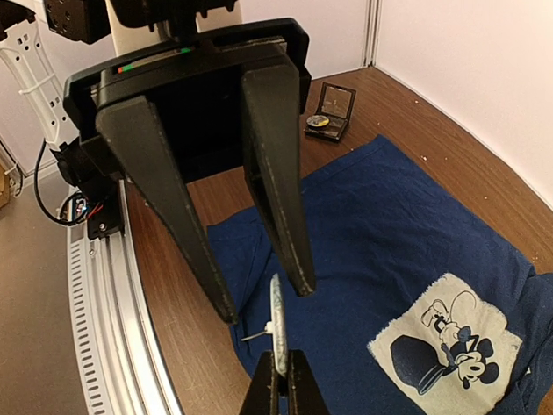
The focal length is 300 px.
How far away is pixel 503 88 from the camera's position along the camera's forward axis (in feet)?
1.48

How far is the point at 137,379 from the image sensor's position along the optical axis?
0.30 meters

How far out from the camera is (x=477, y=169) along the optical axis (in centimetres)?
48.4

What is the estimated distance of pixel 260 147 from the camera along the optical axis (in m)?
0.09

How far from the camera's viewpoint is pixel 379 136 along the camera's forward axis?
0.54 metres

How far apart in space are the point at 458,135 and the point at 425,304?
409mm

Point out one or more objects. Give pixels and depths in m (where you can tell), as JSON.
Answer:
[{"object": "brooch", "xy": [277, 325]}, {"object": "small black hinged box", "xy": [331, 110], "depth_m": 0.584}, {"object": "clothing", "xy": [392, 233], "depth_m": 0.408}]

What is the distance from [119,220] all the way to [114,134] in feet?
1.37

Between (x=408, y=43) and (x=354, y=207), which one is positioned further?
(x=408, y=43)

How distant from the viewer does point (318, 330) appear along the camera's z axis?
33.2 centimetres

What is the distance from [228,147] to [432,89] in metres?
0.70

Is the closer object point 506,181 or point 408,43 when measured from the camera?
point 506,181

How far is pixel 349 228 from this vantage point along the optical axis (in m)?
0.42

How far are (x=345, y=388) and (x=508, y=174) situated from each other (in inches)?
20.21

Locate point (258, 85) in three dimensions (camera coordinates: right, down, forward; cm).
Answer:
(-0.6, -4.0, 9.2)

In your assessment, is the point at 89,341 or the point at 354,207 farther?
the point at 354,207

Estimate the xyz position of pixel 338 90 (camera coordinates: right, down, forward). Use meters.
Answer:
(0.124, -0.234, 0.558)

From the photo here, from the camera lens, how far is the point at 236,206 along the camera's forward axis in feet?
1.51
